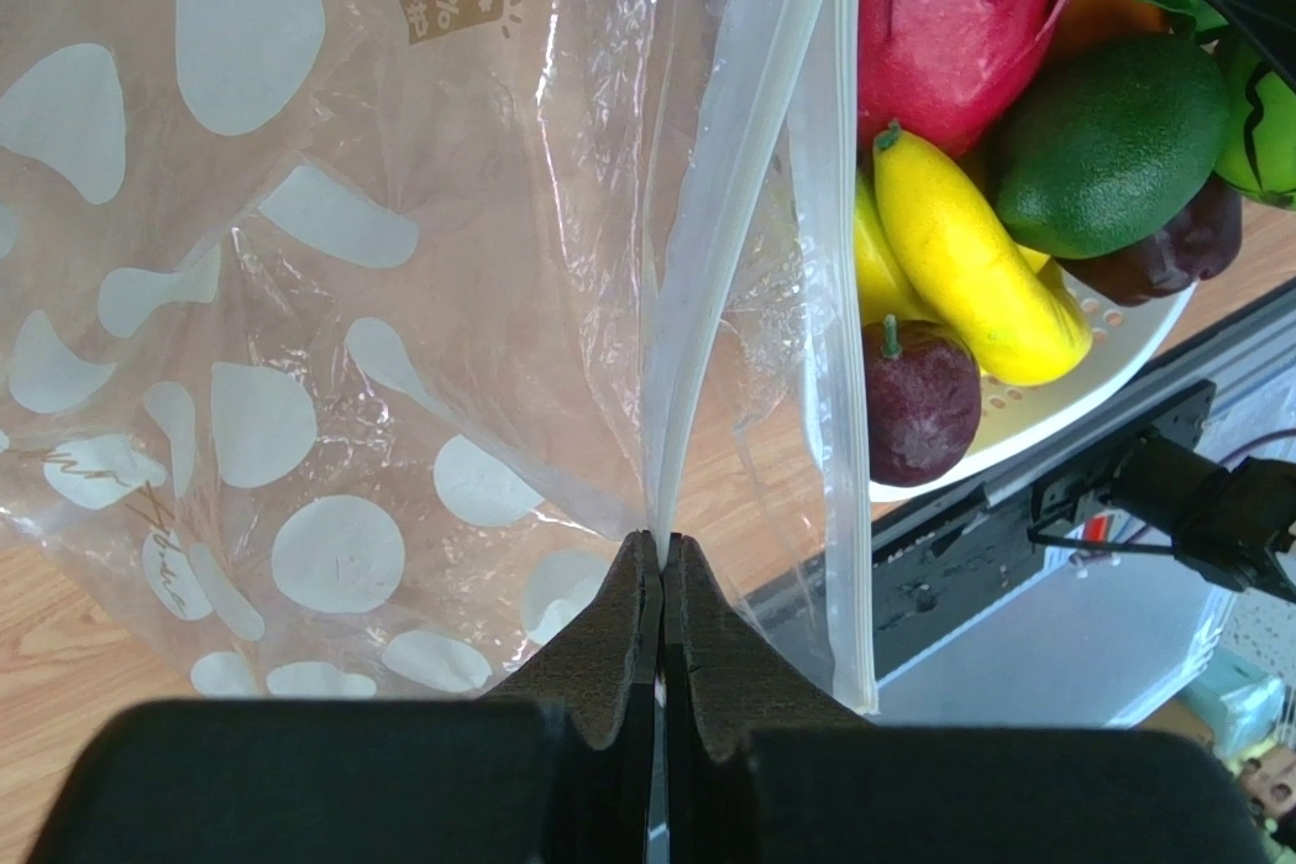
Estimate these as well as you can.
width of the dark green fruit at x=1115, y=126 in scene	7.7 centimetres
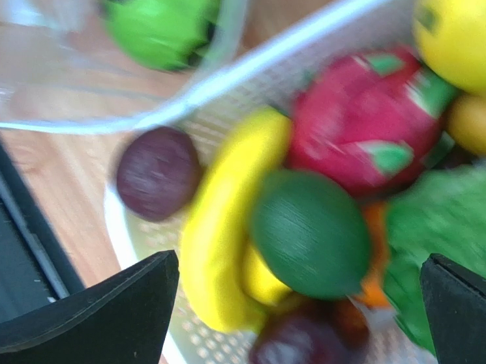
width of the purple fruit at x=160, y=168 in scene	5.7 centimetres
